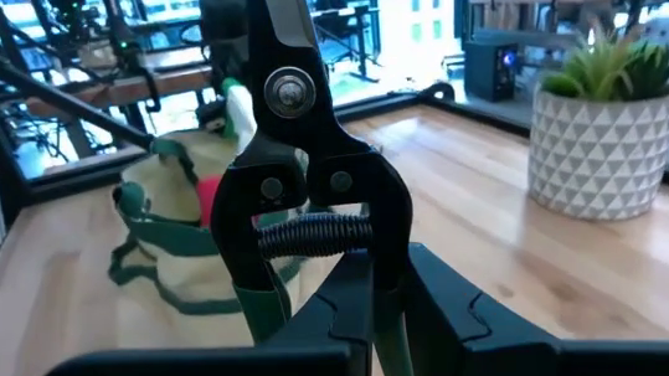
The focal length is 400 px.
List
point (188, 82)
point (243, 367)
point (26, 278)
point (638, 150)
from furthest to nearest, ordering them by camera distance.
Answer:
point (188, 82) → point (26, 278) → point (638, 150) → point (243, 367)

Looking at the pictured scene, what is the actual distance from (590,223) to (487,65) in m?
3.350

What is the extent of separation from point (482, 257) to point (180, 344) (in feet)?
0.905

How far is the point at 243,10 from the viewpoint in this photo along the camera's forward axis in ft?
1.676

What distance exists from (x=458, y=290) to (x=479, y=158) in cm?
53.7

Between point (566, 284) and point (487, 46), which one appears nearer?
point (566, 284)

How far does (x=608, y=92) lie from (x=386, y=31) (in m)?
4.804

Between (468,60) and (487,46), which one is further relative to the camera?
(468,60)

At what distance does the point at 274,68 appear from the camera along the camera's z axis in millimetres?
93

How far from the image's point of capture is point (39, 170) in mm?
673

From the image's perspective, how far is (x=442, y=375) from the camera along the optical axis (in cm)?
6.7

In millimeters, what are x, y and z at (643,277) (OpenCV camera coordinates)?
(261, 75, 322)

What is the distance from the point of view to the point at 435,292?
0.245ft

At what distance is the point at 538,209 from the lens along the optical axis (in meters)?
0.438

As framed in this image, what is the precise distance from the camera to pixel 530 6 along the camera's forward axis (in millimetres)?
3357

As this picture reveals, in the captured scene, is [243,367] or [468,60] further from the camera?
[468,60]

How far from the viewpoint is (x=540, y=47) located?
3.249m

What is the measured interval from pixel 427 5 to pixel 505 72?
5.827ft

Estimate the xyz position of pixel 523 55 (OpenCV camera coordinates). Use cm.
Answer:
(162.3, -114.1, 338.6)

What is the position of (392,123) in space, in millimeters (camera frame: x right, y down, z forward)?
(111, -121, 760)

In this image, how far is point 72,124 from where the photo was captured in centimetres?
151.4

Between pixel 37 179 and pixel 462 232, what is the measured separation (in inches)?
25.58

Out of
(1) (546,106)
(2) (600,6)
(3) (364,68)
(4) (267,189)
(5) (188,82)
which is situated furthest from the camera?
(3) (364,68)
